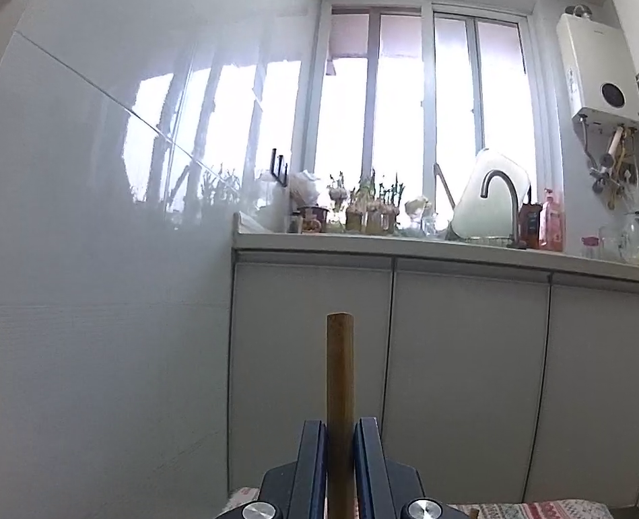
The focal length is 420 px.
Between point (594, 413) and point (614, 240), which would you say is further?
point (614, 240)

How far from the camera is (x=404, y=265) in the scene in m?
0.983

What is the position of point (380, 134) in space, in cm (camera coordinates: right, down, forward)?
(26.2, -56.3, 179.0)

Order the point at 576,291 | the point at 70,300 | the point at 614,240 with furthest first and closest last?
the point at 614,240 → the point at 576,291 → the point at 70,300

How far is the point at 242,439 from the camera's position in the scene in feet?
3.272

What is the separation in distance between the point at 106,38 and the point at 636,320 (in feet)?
4.256

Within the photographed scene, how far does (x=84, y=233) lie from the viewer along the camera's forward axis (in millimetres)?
494

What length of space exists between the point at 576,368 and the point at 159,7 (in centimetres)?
120.4

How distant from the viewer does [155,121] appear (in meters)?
0.647

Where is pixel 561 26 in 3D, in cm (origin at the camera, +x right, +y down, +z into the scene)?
(107.0, -113.4, 145.9)

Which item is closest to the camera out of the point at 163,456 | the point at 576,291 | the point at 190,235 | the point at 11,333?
the point at 11,333

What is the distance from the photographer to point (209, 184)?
88.2 cm

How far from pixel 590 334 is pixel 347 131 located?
4.331 ft

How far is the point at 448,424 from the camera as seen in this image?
917 millimetres

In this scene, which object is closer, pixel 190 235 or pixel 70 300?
pixel 70 300

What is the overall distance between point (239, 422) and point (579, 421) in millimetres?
899

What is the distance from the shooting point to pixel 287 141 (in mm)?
1505

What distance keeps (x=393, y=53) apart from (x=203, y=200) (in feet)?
4.758

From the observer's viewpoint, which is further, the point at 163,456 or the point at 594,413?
the point at 594,413

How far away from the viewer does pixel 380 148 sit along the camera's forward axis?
5.838 feet

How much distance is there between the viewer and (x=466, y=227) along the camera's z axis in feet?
4.414

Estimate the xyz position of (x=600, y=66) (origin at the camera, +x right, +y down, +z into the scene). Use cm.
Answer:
(116.3, -88.7, 134.0)

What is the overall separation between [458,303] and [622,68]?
1.435 m
